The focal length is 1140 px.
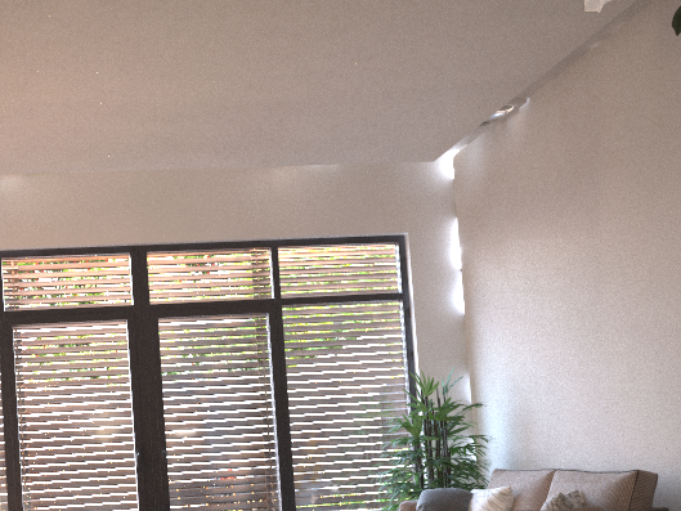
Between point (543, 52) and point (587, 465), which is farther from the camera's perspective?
point (587, 465)

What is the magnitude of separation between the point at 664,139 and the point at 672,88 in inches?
11.1

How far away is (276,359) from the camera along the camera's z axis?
31.0 ft

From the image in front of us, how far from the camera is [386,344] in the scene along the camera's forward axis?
9.80 meters

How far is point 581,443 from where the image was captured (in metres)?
7.78

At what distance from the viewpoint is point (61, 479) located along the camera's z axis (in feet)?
29.3

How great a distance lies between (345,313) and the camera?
975cm

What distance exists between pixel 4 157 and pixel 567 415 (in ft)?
14.5

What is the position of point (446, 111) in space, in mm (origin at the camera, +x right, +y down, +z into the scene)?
(718, -984, 8215)

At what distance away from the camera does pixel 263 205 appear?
9563mm

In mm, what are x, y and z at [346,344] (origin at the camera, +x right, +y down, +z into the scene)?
(54, 754, 9713)

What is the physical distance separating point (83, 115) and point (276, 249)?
2584mm

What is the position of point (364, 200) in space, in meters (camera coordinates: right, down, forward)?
(0.20, -0.46, 9.79)

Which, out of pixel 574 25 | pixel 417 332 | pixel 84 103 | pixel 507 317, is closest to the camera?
pixel 574 25

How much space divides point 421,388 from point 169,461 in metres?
2.14

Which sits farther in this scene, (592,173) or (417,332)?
(417,332)

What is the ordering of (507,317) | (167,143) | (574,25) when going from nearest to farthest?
1. (574,25)
2. (167,143)
3. (507,317)

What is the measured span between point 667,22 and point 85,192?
15.2ft

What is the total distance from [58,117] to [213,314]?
2491 mm

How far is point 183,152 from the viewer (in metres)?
8.61

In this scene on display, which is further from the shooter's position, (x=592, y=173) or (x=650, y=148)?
(x=592, y=173)

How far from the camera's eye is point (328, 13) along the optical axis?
6202 millimetres

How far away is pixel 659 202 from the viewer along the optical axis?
6.83m
